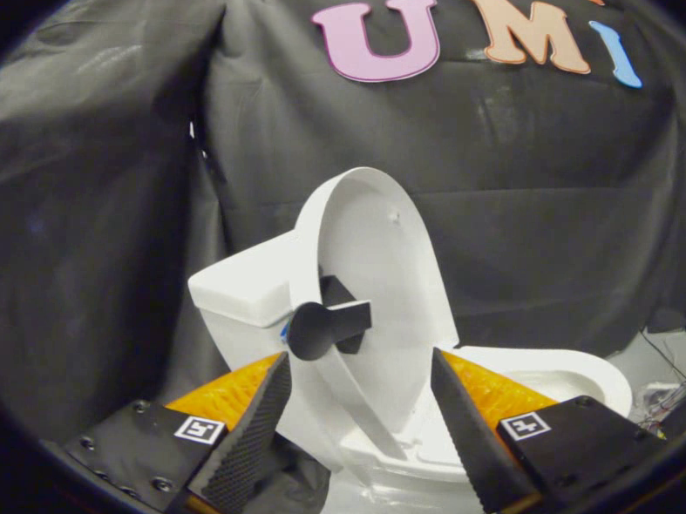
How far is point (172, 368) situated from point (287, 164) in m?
0.58

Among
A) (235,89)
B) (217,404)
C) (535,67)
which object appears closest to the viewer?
(217,404)

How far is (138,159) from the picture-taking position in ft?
1.38

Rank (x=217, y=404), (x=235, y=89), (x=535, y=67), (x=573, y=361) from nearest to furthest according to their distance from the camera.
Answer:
(x=217, y=404)
(x=573, y=361)
(x=535, y=67)
(x=235, y=89)

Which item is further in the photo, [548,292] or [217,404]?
[548,292]

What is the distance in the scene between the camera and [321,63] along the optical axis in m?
0.54

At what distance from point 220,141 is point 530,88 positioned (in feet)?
2.58

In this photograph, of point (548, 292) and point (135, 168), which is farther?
point (548, 292)

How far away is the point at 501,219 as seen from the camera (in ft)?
1.98

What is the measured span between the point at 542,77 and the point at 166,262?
0.98 meters

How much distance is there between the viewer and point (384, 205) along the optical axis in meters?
0.44

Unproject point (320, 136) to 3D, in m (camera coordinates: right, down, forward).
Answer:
(-0.058, -0.324, 0.617)

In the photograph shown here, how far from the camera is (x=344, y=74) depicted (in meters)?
0.54

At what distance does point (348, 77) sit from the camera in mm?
548

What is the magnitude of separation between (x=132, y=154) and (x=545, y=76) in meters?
0.93

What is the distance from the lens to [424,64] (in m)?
0.48

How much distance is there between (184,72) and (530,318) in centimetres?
118.3

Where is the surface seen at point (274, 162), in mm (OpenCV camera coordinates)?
(-172, -263, 651)

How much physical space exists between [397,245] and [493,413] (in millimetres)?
403

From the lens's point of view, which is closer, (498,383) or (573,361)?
(498,383)

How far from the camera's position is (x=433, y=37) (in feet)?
1.44

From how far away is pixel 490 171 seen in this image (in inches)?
22.52

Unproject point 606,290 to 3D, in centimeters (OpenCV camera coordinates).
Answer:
(79.6, 13.0, 58.9)
